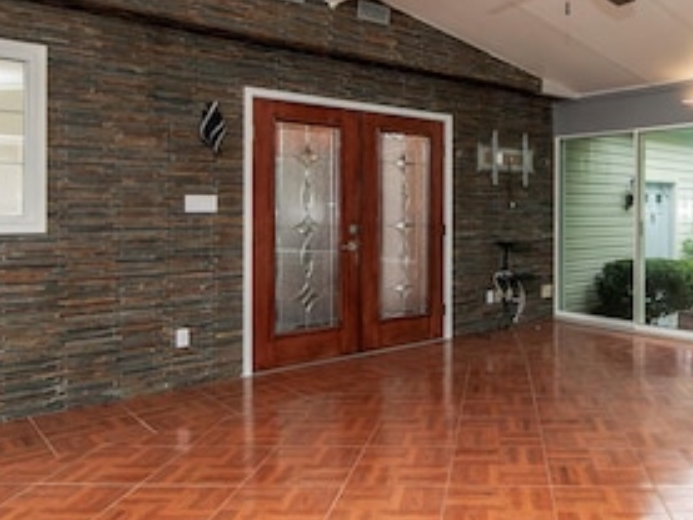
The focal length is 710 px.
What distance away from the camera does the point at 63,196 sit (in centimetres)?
484

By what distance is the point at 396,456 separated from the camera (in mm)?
3649

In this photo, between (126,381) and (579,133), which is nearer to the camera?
(126,381)

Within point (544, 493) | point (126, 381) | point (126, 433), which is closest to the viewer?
point (544, 493)

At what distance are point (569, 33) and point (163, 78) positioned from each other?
3235 millimetres

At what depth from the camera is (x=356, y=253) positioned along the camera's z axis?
6096 mm

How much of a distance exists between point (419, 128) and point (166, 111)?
2.25 meters

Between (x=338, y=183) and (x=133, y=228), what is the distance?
1656mm

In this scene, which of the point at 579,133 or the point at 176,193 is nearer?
the point at 176,193

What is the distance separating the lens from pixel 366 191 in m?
6.12

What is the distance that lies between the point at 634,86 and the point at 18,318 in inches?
216

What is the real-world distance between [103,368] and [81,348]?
199mm

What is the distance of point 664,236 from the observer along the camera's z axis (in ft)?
21.5

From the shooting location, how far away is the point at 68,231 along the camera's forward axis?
16.0 ft

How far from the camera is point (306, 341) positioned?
19.3 ft

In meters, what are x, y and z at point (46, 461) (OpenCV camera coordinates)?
(-1.43, 0.99, 3.92)

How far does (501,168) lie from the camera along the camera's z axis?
23.0 feet

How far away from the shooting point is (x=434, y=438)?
389cm

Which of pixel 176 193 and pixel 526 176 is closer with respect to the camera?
pixel 176 193

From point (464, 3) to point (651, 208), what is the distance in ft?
9.26

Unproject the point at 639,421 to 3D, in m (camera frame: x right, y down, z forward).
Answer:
(1.73, 0.95, 3.95)

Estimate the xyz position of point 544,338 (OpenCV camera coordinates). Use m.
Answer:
(1.92, 0.76, 6.59)

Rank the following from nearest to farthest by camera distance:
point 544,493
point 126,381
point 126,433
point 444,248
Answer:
1. point 544,493
2. point 126,433
3. point 126,381
4. point 444,248
